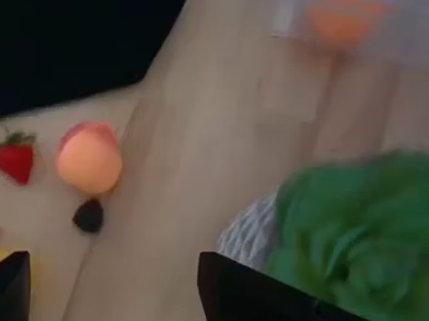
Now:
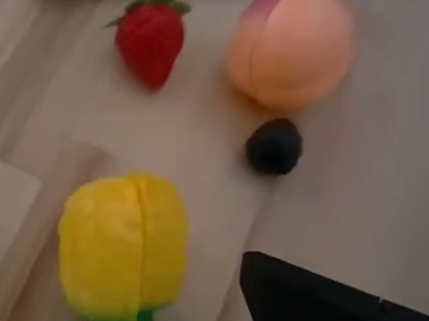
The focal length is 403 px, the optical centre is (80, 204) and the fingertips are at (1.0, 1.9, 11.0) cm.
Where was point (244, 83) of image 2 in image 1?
[68, 181]
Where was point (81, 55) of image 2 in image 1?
out of view
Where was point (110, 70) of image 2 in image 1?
out of view
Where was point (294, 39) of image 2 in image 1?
[78, 165]
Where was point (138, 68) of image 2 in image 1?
[11, 175]
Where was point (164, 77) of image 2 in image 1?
[26, 179]
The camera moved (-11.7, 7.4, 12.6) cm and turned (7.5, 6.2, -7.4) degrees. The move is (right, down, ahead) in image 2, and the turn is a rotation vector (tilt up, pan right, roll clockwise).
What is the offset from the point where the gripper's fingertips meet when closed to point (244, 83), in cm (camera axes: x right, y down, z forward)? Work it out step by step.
In image 1: (68, 181)
Lens distortion: small
Corrected for the turn = (68, 181) rotated by (-7.5, -6.2, 7.4) degrees = (24, 230)
Disparity in x = 24 - 244 = -220 px
Pixels from centre = 24 - 80 = -56 px
Depth = (focal length * move right - pixels from centre * move ahead) / disparity = (403 * (-11.7) - (-56) * 12.6) / (-220) = (-4715.1 - (-705.6)) / (-220) = -4009.5 / (-220) = 18.2 cm
Right of the camera = (x - centre x) * depth / focal length = (244 - 80) * 18.2 / 403 = 7.4 cm
Down from the camera = (y - centre y) * depth / focal length = (83 - 204) * 18.2 / 403 = -5.5 cm
From the fingertips = (right, down, depth) - fingertips = (7.4, -5.5, 18.2) - (1.0, 1.9, 11.0) = (6.4, -7.4, 7.2) cm
Between the fingers? no
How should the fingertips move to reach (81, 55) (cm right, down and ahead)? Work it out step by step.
In image 1: out of view, so can't triangulate
Depth by eye: about 20.3 cm
Right of the camera = (x - centre x) * depth / focal length = (81 - 80) * 20.3 / 403 = 0.1 cm
Down from the camera = (y - centre y) * depth / focal length = (55 - 204) * 20.3 / 403 = -7.5 cm
From the fingertips = (right, down, depth) - fingertips = (0.1, -7.5, 20.3) - (1.0, 1.9, 11.0) = (-0.9, -9.4, 9.3) cm
Between the fingers? no
